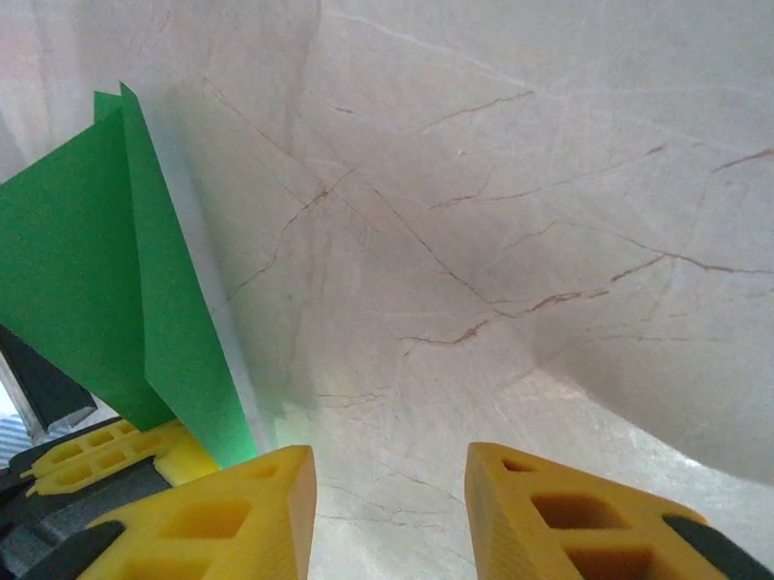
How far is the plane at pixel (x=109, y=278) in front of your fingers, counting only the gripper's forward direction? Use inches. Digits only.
3.4
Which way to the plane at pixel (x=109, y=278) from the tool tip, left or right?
left
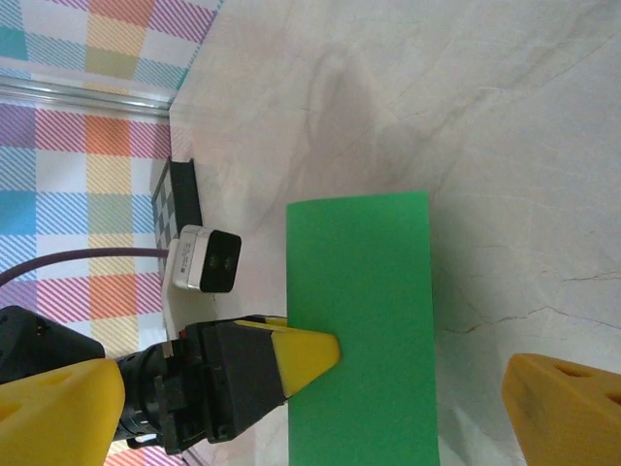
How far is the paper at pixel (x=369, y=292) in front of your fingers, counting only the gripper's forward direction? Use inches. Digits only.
4.2
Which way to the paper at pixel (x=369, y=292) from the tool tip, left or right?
right
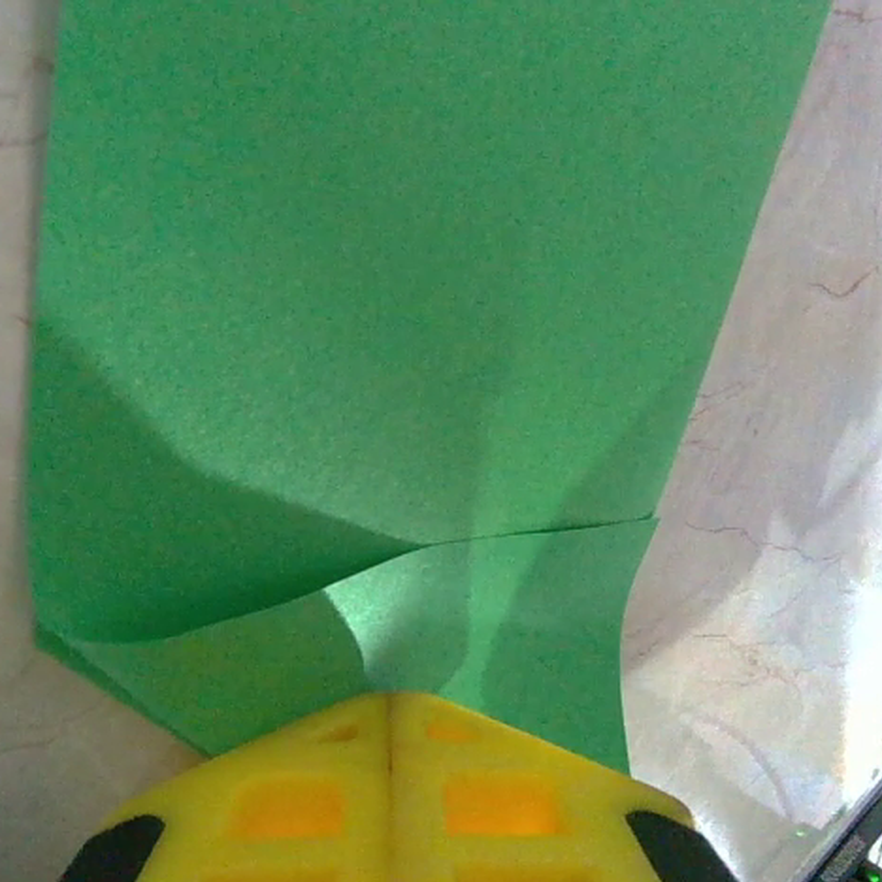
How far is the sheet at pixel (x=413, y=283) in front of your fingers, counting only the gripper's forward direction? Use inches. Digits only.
0.4
